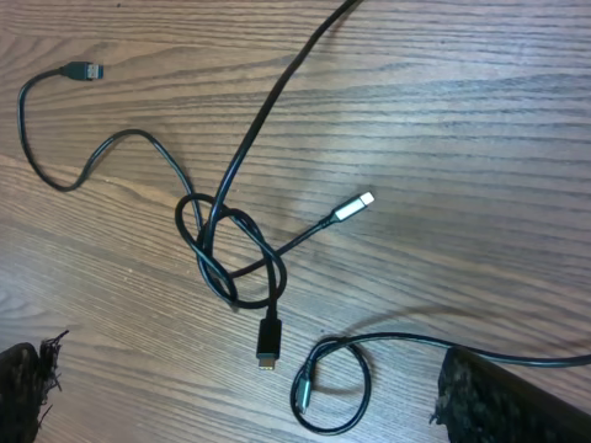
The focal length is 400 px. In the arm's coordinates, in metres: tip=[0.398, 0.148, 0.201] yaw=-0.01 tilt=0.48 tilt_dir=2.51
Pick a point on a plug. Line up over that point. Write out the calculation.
Plug: pixel (83, 71)
Where the gripper would land: (363, 227)
Gap right in the image: about -0.252 m
Gap up in the image: about 0.124 m
Image right, in the arm's axes = (cos(yaw), sin(yaw)) = (cos(-0.01), sin(-0.01)) = (1.000, -0.010)
Image up, in the arm's axes = (-sin(yaw), cos(yaw)) = (0.010, 1.000)
Move = gap right * image right + gap up * image up = -0.252 * (1.000, -0.010) + 0.124 * (0.010, 1.000) = (-0.251, 0.127) m
Goal = tip + move = (0.398, 0.148) + (-0.251, 0.127) = (0.147, 0.275) m
Distance to move = sqrt((-0.251)^2 + 0.127^2) = 0.281 m
Lined up already (within 0.02 m)? 0.281 >= 0.02, so no
